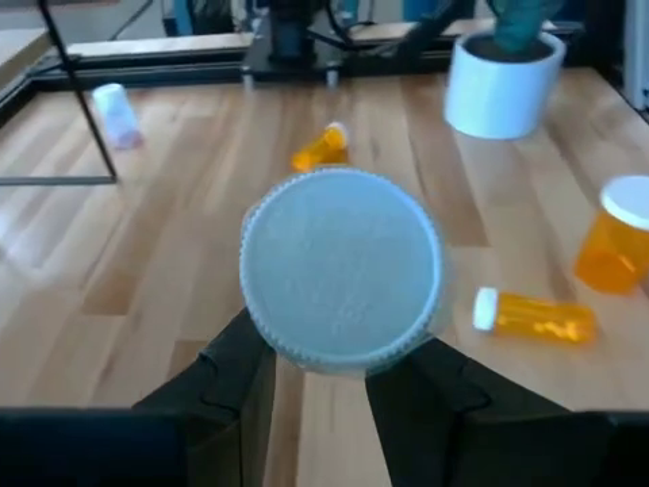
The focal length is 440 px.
From the image, the width of the orange vial @ (509, 313) is estimated at 2 cm.
Along the camera's viewing axis, the orange vial @ (509, 313) is 27 cm out.
